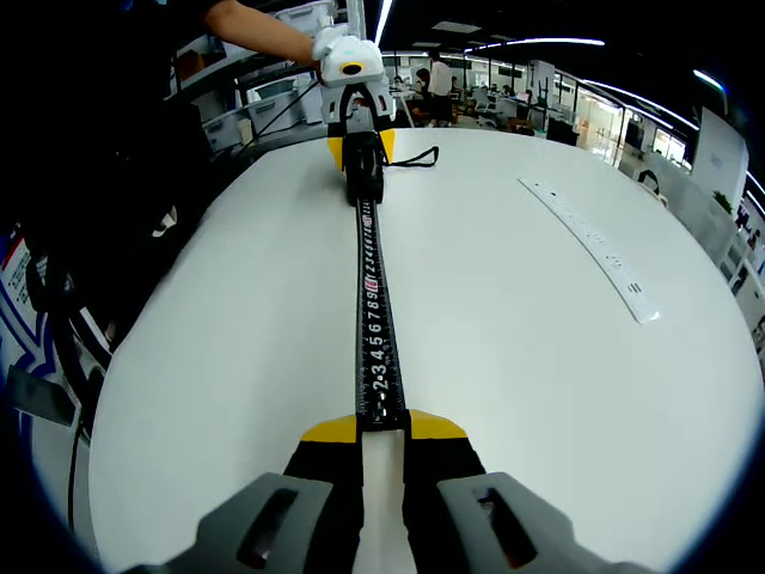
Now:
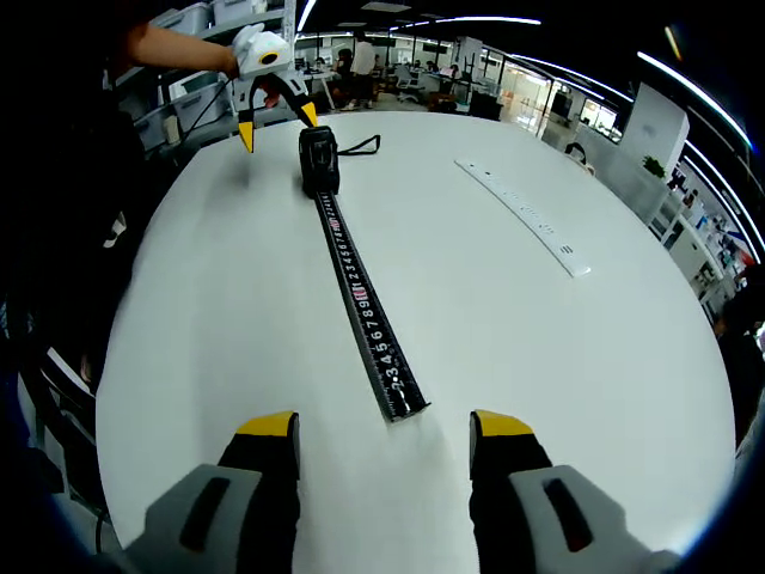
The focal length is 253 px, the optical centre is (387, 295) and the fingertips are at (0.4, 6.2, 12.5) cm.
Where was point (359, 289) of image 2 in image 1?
[371, 282]
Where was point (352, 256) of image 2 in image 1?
[374, 251]
